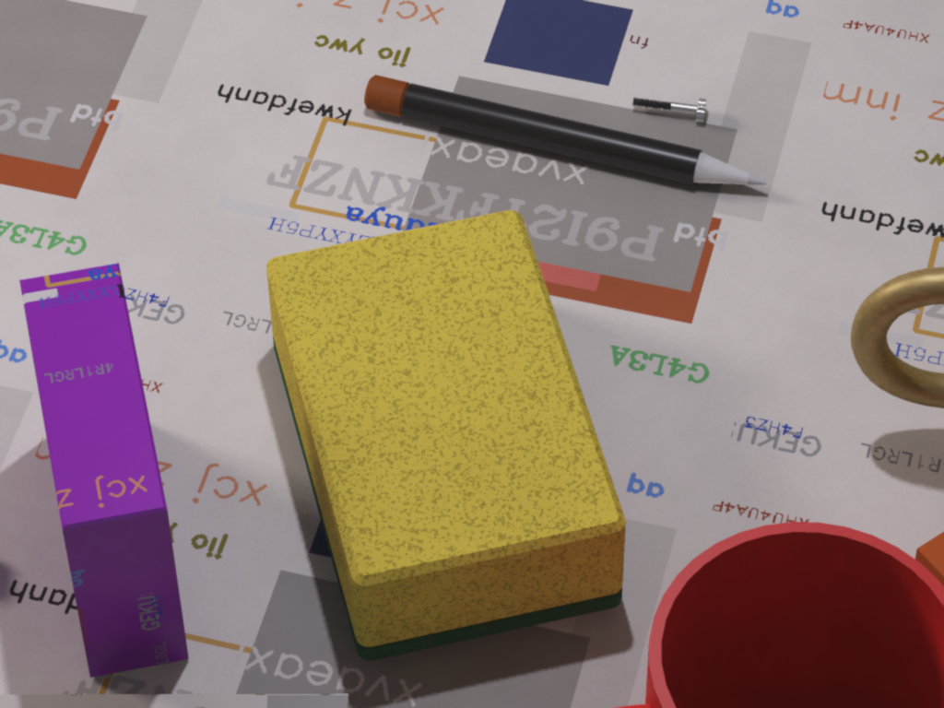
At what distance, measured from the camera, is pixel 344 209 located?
3.275 ft

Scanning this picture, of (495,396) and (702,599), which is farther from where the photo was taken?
(495,396)

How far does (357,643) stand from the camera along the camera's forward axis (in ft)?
2.95

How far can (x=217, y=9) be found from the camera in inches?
41.27

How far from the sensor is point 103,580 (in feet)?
2.83

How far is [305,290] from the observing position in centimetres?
92.9

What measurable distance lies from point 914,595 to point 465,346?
16.0cm

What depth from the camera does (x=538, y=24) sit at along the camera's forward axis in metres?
1.04

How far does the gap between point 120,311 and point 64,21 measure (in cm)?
19.0

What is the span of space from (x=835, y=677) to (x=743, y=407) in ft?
0.36

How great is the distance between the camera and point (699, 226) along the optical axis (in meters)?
0.99

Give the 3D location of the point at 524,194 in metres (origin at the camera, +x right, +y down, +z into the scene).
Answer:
(0.016, -0.048, 1.001)

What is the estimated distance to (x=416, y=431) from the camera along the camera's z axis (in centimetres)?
89.9

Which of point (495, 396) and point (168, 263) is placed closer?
point (495, 396)

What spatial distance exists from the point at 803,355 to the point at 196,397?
175mm

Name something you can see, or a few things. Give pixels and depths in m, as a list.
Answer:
- box [105, 469]: 0.853 m
- pen [549, 133]: 1.003 m

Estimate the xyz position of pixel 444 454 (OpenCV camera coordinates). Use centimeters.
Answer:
(-0.7, 2.7, 89.4)

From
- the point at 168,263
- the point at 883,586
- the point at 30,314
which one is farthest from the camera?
the point at 168,263
